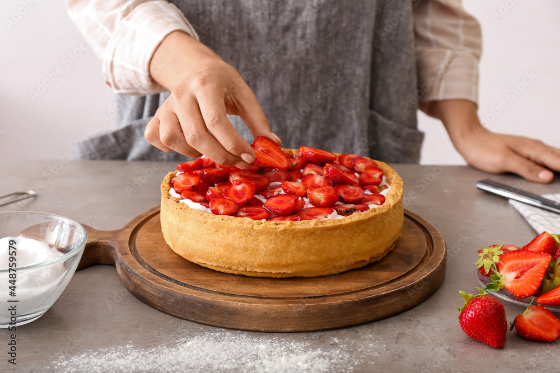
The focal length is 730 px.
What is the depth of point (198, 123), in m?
0.749
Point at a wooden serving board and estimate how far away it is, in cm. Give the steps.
Position in the image: (268, 293)
Edges: (78, 268), (436, 287)
Size in the image = sqrt((436 - 78)^2 + (287 - 268)^2) = 359 px
Physical size ≈ 34.9 cm
Distance = focal length * physical size / size in the image = 730 * 34.9 / 359 = 71.0 cm
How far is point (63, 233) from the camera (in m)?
0.713
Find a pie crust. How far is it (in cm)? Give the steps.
Position in the image: (283, 238)
Edges: (166, 240), (399, 235)
Size in the image = sqrt((399 - 166)^2 + (240 - 235)^2) = 233 px
Physical size ≈ 23.2 cm
Distance = focal length * physical size / size in the image = 730 * 23.2 / 233 = 72.7 cm
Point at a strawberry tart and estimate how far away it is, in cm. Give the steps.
Position in the image: (283, 212)
Edges: (161, 215), (402, 210)
Size in the image = sqrt((402 - 161)^2 + (215 - 210)^2) = 241 px
Physical size ≈ 25.0 cm
Distance = focal length * physical size / size in the image = 730 * 25.0 / 241 = 75.7 cm
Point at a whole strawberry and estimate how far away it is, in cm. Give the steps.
Position in the image: (483, 319)
Edges: (463, 291), (502, 346)
Size in the image = sqrt((502 - 463)^2 + (346 - 291)^2) = 67 px
Physical size ≈ 5.9 cm
Distance = focal length * physical size / size in the image = 730 * 5.9 / 67 = 64.3 cm
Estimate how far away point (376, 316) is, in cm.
68.3
